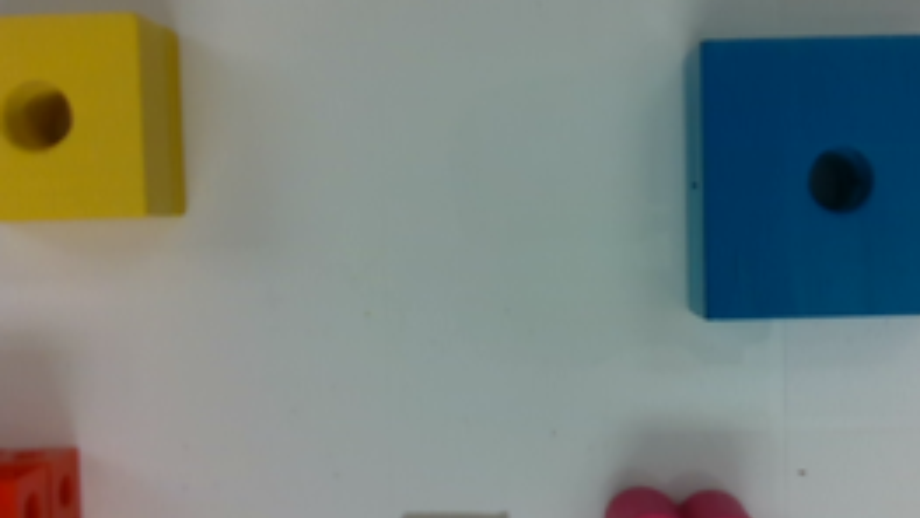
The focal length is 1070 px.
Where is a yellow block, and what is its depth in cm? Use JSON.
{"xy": [92, 138], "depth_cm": 26.1}
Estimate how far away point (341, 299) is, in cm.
29.3
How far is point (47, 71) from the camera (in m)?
0.261
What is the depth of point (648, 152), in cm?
29.5
